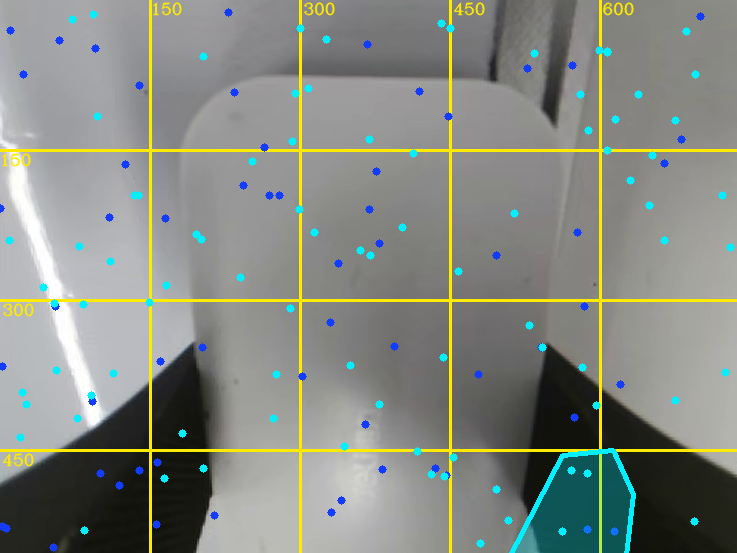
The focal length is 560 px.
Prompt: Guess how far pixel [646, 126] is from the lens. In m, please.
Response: 0.124 metres.

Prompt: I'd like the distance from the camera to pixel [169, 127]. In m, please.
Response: 0.122 metres.

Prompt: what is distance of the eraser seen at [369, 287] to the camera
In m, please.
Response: 0.092 metres.

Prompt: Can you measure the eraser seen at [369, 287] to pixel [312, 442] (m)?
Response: 0.031 metres.

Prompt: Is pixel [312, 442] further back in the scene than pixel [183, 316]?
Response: Nope.

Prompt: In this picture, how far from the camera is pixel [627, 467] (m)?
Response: 0.073 metres.

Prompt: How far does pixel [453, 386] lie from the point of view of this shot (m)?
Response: 0.097 metres.

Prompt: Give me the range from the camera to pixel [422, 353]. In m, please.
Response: 0.095 metres.

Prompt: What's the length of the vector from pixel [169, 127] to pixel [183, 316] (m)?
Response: 0.049 metres.

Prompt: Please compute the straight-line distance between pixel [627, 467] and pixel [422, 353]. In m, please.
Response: 0.035 metres.

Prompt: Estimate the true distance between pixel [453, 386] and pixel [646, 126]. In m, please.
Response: 0.074 metres.

